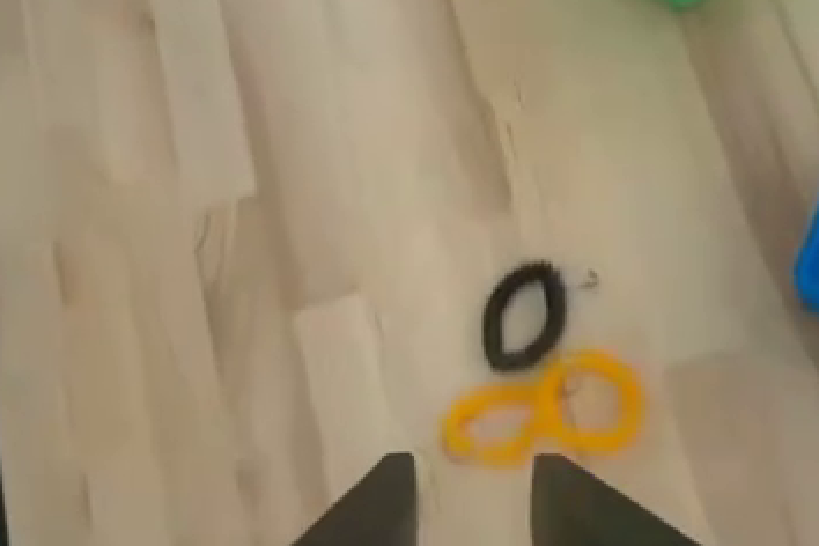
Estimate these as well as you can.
Query: If paint floods the photo upward from the bottom, does the orange coiled keychain at <540, 396> stay clear of it longer than the black spring keychain at <535, 274>?
Result: no
Query: If the gripper visits the orange coiled keychain at <540, 396> and then comes home, is the homeward part of the trip rightward as seen from the wrist camera?
Result: no
Query: If this image were displayed mirrored, would the black spring keychain at <535, 274> show up on the left or right half?
Result: left
